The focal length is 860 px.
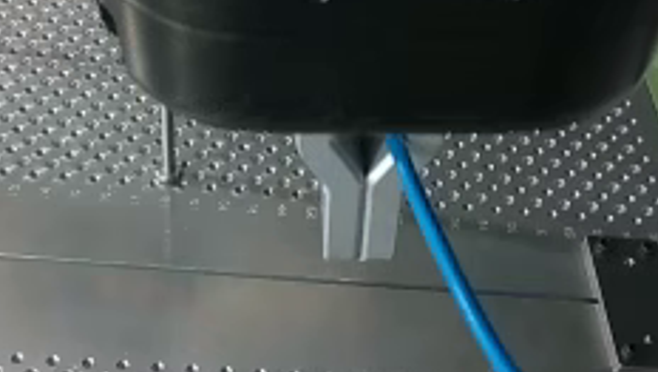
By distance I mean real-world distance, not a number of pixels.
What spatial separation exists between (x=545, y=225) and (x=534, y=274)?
45 mm

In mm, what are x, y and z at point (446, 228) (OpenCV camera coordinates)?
(80, 29, 594)

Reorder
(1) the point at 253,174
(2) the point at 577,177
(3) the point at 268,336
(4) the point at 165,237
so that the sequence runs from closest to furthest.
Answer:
(3) the point at 268,336
(4) the point at 165,237
(1) the point at 253,174
(2) the point at 577,177

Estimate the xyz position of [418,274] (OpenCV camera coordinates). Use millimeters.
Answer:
(58, 57, 565)

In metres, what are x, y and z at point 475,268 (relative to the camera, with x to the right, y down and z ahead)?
(0.096, 0.054, 0.575)

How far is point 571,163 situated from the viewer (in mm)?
651

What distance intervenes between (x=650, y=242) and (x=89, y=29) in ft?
1.47

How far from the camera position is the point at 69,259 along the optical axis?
53.8cm

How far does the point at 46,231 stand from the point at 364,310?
0.21 meters

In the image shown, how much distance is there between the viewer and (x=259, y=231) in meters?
0.57

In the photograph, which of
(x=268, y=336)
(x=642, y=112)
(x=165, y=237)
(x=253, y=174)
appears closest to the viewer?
(x=268, y=336)

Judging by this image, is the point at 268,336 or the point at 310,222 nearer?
the point at 268,336

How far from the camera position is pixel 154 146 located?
60.8cm

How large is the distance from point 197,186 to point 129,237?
0.204 ft

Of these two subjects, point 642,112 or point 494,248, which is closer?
point 494,248

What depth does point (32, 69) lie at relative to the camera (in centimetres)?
64.3

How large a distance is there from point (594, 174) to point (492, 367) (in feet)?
0.63

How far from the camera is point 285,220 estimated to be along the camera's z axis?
58.0 cm

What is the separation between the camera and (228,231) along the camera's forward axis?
0.57 meters

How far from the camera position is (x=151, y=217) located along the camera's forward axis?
56.8 centimetres

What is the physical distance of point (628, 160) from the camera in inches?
25.99

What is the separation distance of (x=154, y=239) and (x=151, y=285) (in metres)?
0.04
